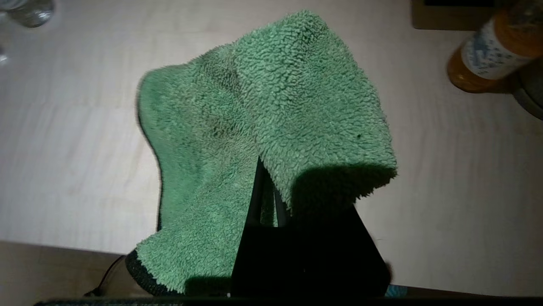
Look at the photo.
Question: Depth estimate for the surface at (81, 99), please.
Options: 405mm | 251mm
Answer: 405mm

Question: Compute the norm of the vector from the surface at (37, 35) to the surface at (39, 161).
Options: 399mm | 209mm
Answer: 209mm

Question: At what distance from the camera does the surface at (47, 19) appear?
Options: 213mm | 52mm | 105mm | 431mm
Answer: 431mm

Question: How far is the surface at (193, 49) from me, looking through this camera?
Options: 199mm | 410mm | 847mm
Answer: 410mm

